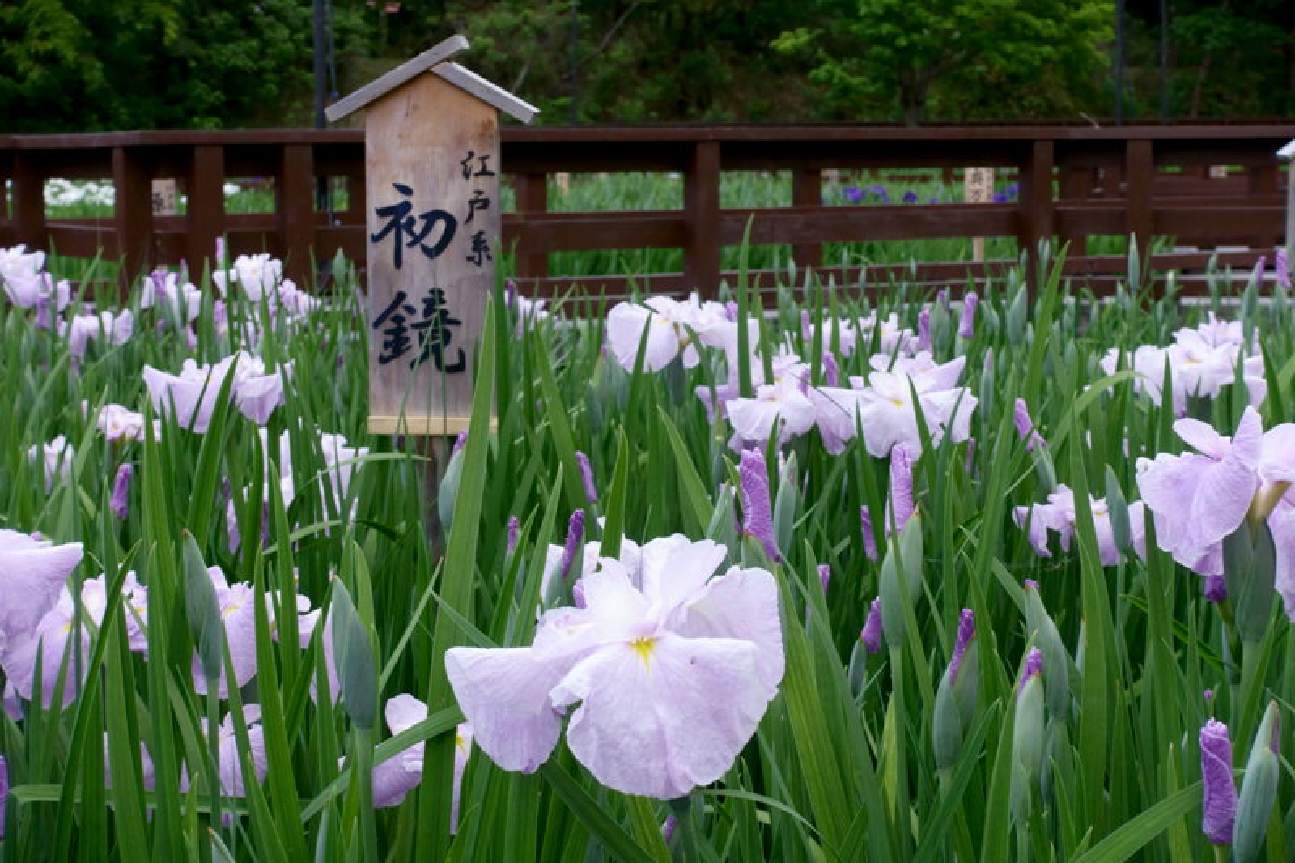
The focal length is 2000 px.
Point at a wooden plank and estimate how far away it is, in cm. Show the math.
Location: (439, 246)
Edges: (423, 415), (436, 78)
Span in pixels = √((436 − 423)² + (415 − 78)²) = 337 px
True span ≈ 36.3 cm
Depth = focal length × true span / span in pixels = 2000 × 36.3 / 337 = 215.4 cm
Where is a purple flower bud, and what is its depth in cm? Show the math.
Location: (1218, 784)
Edges: (1214, 719), (1221, 844)
Span in pixels = √((1221 − 1214)² + (844 − 719)²) = 125 px
True span ≈ 6.6 cm
Depth = focal length × true span / span in pixels = 2000 × 6.6 / 125 = 105.6 cm
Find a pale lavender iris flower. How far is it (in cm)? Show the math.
Location: (636, 677)
Edges: (471, 722), (779, 635)
Span in pixels = √((779 − 471)² + (722 − 635)²) = 320 px
True span ≈ 15.4 cm
Depth = focal length × true span / span in pixels = 2000 × 15.4 / 320 = 96.2 cm
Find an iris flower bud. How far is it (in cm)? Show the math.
Location: (1028, 737)
Edges: (1022, 823), (1035, 648)
Span in pixels = √((1035 − 1022)² + (823 − 648)²) = 175 px
True span ≈ 9.7 cm
Depth = focal length × true span / span in pixels = 2000 × 9.7 / 175 = 110.9 cm
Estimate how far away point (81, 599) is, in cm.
133.5
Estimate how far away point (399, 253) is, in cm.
215.7
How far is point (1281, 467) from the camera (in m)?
1.191
